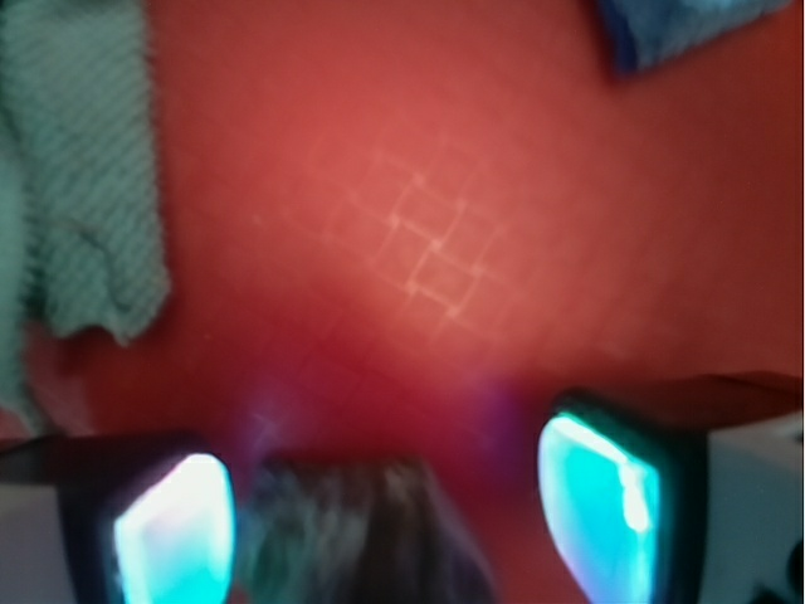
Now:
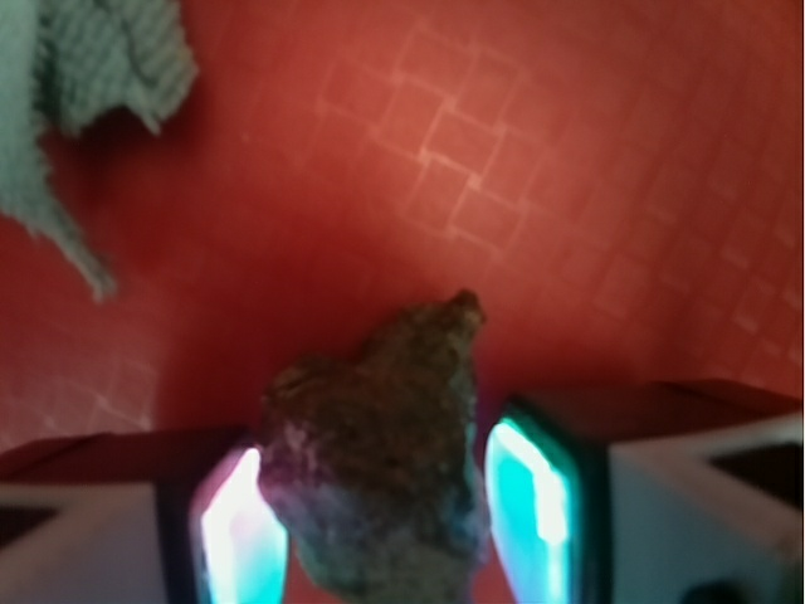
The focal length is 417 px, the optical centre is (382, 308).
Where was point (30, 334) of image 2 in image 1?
out of view
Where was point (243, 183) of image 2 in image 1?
[201, 371]
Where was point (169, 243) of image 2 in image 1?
[127, 416]
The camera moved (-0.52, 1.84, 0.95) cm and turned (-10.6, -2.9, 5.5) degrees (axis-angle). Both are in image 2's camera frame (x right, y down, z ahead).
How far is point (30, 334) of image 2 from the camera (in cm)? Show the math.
Match in image 1: out of view, so can't triangulate
Estimated depth ≈ 6.2 cm
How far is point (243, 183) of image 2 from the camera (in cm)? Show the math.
Match in image 1: (201, 371)
Lens distortion: small
With the camera's turn undone = (201, 371) rotated by (10.6, 2.9, -5.5) degrees = (231, 308)
Shift in y = 308 − 183 = 125 px
Pixels from centre = 308 − 308 = 0 px
Depth = (focal length × move down − pixels from centre × move ahead) / shift = (417 × 1.84 − 0 × 0.95) / 125 = (767.28 − 0) / 125 = 767.28 / 125 = 6.1 cm
